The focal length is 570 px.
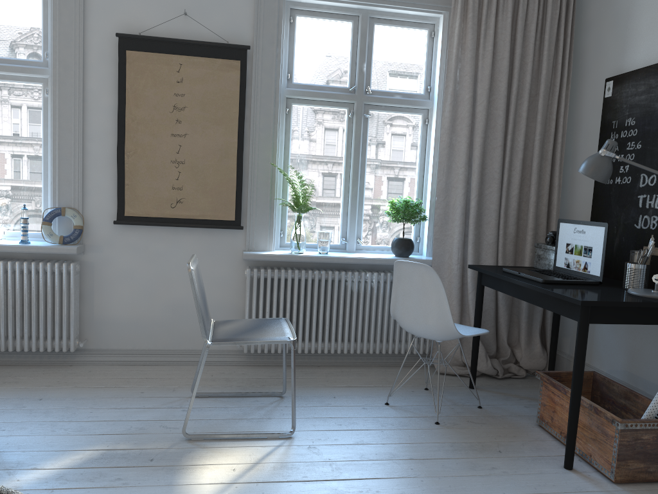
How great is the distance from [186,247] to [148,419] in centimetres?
120

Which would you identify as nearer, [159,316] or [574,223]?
[574,223]

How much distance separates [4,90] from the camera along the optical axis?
347cm

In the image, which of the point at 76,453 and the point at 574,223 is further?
the point at 574,223

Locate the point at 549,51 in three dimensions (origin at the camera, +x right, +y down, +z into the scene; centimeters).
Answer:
(141, -131, 363)

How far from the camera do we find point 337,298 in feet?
12.5

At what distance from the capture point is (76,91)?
3.40m

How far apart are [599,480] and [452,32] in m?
2.62

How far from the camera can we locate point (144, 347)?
3660mm

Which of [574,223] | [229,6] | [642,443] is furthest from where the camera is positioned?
[229,6]

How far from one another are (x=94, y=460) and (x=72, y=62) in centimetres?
231

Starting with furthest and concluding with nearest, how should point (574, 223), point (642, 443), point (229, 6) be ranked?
point (229, 6)
point (574, 223)
point (642, 443)

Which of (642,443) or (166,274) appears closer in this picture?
(642,443)

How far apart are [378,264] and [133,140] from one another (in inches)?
66.7

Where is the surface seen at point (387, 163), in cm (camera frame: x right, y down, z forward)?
(40, -64, 391)

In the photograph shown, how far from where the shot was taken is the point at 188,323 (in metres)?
3.69

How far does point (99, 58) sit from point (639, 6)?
3.13m

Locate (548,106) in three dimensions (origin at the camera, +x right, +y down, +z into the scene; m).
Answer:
(1.42, -0.98, 3.70)

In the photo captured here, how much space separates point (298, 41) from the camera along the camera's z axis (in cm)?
372

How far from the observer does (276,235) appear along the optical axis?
3.79 meters

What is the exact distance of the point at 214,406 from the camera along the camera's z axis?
2.99 m

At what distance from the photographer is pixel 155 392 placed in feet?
10.4

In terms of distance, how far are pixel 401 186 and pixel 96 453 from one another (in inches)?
98.6
